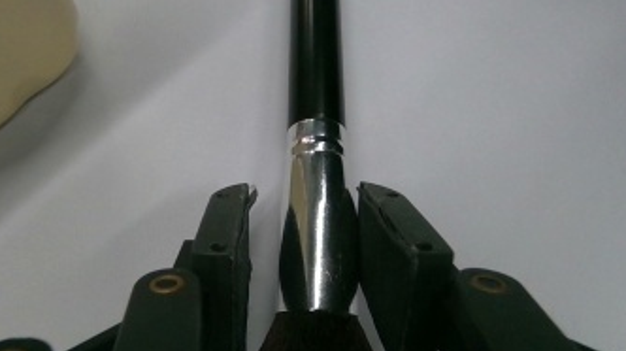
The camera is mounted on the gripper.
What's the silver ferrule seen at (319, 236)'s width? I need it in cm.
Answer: 1.5 centimeters
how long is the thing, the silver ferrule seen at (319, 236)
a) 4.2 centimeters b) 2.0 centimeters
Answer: a
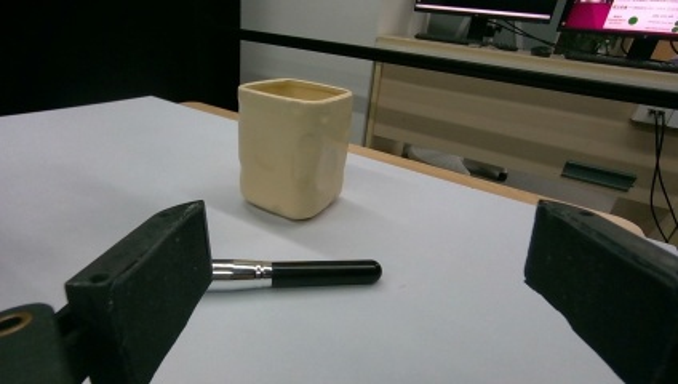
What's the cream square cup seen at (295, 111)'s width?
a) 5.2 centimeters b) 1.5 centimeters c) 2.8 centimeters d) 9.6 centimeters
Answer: d
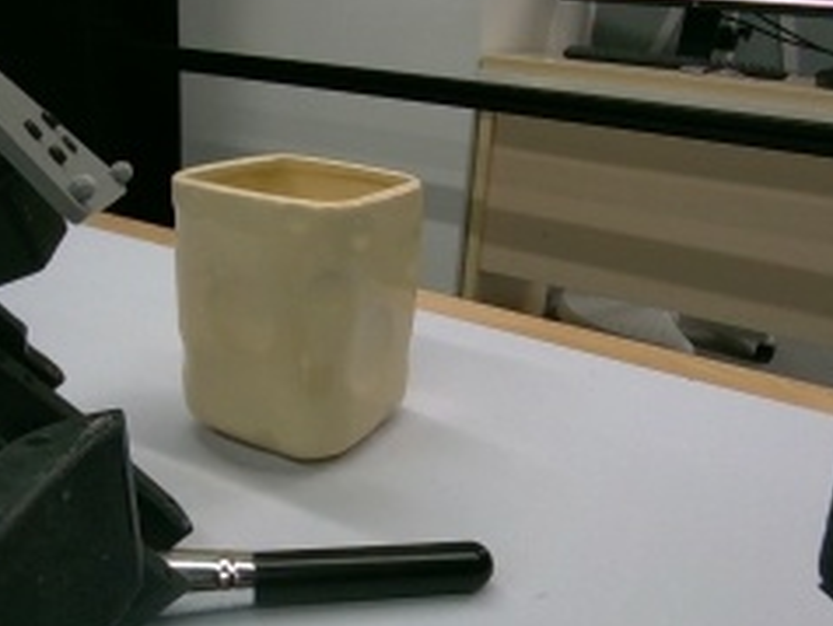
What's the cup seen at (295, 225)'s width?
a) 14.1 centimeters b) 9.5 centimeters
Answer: b
